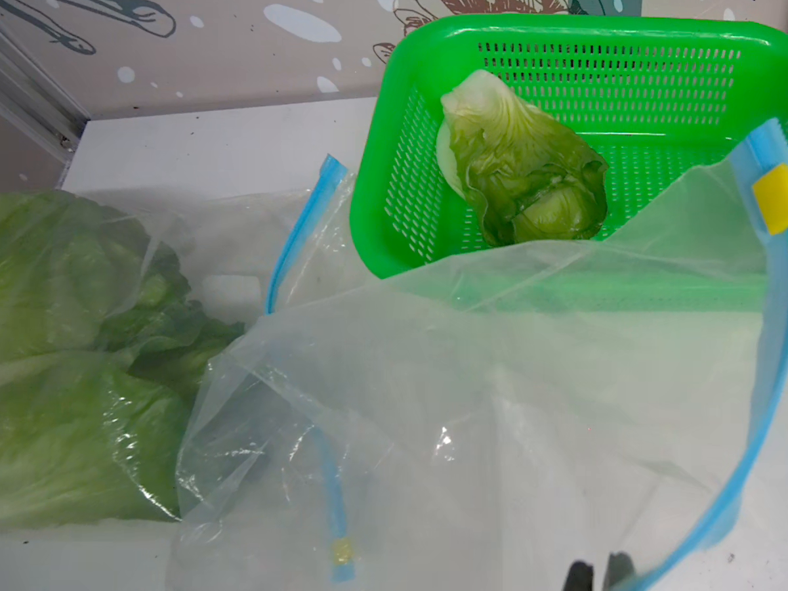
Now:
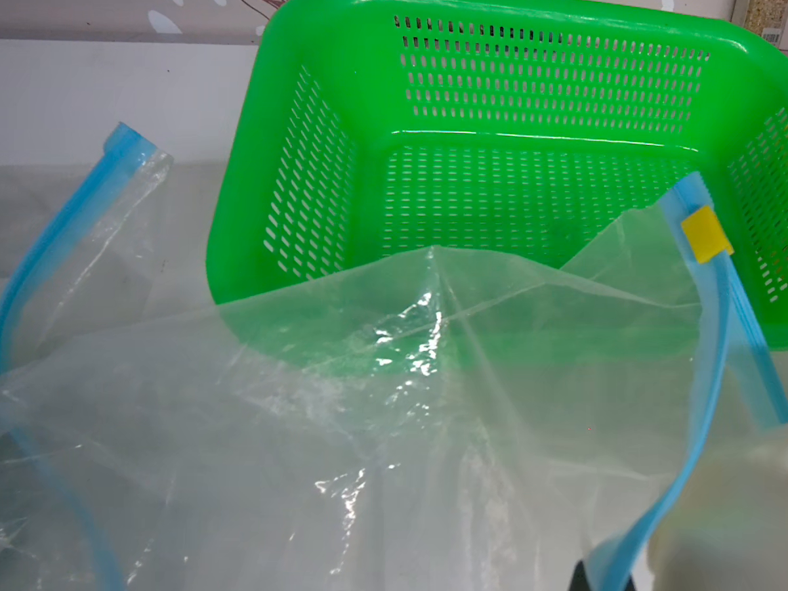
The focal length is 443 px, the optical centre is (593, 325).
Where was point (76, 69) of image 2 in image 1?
[273, 125]
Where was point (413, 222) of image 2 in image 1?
hidden
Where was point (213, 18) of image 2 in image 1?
[362, 77]
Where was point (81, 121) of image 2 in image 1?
[279, 163]
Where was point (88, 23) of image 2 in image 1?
[276, 90]
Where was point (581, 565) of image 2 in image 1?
on the gripper
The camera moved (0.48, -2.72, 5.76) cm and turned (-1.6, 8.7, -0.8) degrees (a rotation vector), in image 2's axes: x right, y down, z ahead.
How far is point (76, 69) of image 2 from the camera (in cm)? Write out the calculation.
Same point in image 1: (273, 125)
Lens distortion: small, but non-square pixels can throw off triangulation
Estimated depth ≈ 33.9 cm
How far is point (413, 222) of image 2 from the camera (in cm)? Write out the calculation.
Same point in image 1: hidden, so can't triangulate
Estimated depth ≈ 33.7 cm
